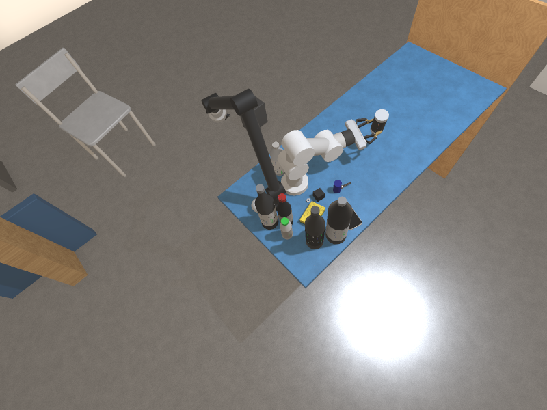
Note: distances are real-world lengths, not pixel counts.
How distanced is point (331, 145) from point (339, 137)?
0.202 feet

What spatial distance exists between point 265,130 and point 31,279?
216.5 centimetres

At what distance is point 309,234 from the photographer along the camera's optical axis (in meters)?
1.159

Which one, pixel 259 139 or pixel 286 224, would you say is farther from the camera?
pixel 286 224

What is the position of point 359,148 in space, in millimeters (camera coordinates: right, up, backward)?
(374, 246, -1333)

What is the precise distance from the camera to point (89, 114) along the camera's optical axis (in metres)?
2.409

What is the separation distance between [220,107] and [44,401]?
2.174 meters

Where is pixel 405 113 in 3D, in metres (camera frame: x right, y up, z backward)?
(0.672, 0.469, -1.562)

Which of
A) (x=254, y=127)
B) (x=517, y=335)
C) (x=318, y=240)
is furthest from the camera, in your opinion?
(x=517, y=335)

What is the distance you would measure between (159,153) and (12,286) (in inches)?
57.39

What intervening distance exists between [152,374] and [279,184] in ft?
5.035

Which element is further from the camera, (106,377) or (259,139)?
(106,377)

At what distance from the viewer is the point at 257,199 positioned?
1.172 meters

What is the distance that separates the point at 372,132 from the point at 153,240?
1.786 m

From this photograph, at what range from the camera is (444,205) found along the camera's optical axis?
7.282 feet

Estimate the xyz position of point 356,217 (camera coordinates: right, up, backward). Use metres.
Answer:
(0.359, -0.055, -1.323)

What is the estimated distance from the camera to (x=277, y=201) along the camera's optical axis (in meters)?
1.342

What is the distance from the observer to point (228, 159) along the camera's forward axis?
262.9 centimetres

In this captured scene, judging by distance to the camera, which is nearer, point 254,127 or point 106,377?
point 254,127

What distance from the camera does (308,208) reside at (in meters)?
1.349

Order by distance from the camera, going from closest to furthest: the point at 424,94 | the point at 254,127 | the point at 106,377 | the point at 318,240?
the point at 254,127 → the point at 318,240 → the point at 424,94 → the point at 106,377

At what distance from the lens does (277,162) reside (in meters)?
1.376

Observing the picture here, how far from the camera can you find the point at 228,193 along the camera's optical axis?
4.798 feet
